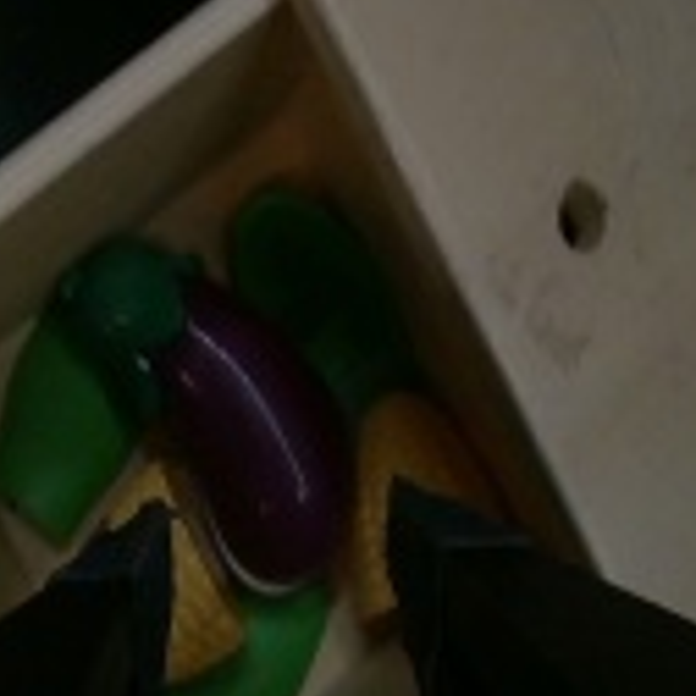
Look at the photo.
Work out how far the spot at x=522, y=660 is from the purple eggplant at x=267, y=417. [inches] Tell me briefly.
The distance of the spot at x=522, y=660 from the purple eggplant at x=267, y=417 is about 4.5 in.
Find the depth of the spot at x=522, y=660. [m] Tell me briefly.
From where the picture was taken, the spot at x=522, y=660 is about 0.096 m away.
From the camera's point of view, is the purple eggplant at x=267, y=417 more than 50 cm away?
nope
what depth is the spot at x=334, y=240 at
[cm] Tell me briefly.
From the lens, the spot at x=334, y=240 is about 23.2 cm away.
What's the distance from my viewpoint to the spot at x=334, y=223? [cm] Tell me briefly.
The spot at x=334, y=223 appears at a camera distance of 23.3 cm.
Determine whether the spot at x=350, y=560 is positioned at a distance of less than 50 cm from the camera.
yep
